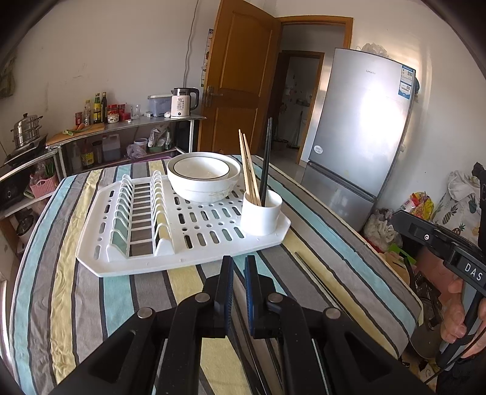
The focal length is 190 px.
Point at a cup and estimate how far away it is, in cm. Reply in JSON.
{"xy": [258, 221], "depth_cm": 31.4}
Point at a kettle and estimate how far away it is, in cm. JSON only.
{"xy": [181, 107], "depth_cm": 114.7}
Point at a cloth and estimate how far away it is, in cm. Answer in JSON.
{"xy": [380, 305], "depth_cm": 23.5}
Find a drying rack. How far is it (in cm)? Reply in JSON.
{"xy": [139, 227], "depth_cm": 30.4}
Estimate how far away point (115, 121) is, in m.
1.07
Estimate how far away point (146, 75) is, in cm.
112.5
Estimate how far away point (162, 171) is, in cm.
49.8
